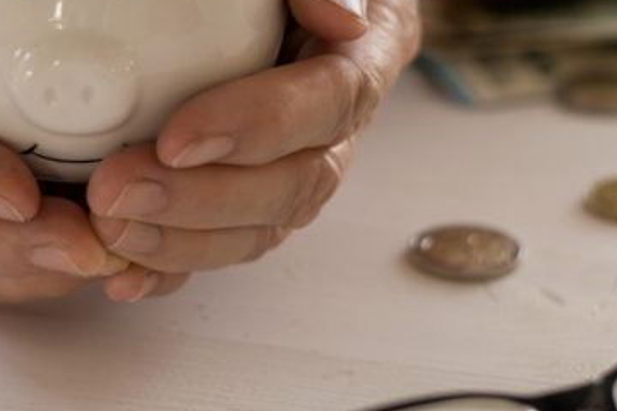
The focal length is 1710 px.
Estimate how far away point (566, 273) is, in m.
0.386
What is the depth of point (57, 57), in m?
0.304
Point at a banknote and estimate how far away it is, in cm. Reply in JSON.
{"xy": [547, 43], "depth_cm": 50.8}
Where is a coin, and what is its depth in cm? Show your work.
Pixel: (465, 252)
Edges: (408, 252), (518, 254)
Apparent size = √((518 − 408)² + (254 − 252)²) = 110 px
Physical size ≈ 2.5 cm
Distance = focal length × physical size / apparent size = 1710 × 2.5 / 110 = 38.9 cm
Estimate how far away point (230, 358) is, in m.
0.355
